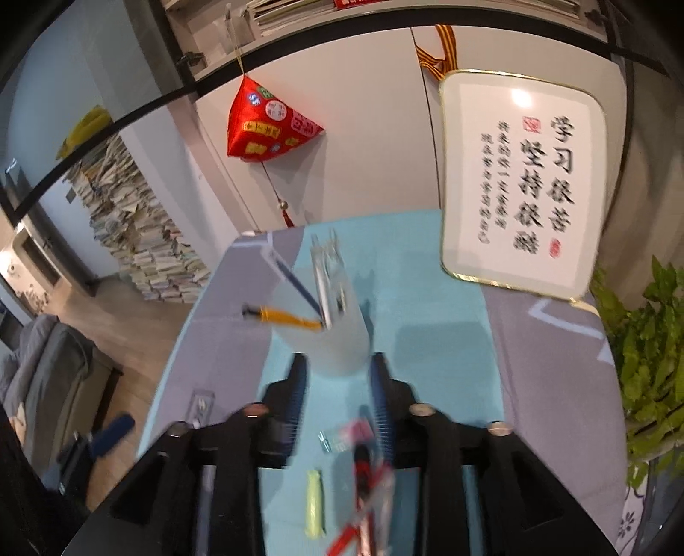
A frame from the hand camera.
Q: What's the camera's distance to the spot at [411, 107]?
A. 155.7 cm B. 64.8 cm C. 41.8 cm D. 100.4 cm
A: C.
Q: From where this photo was taken, how far away is the spot at [554, 279]?
A. 22.2 cm B. 12.1 cm
A: A.
Q: Distance of the spot at [310, 329] from the lens?
A. 19.3 cm B. 13.1 cm
A: A.
Q: Distance from camera to the spot at [172, 279] minus distance to the spot at [322, 124]: what is it?
A. 66.2 cm B. 124.7 cm
A: A.
Q: I'm wondering how far the spot at [554, 279] is from the spot at [310, 329].
A. 57.2 cm B. 26.6 cm
A: B.
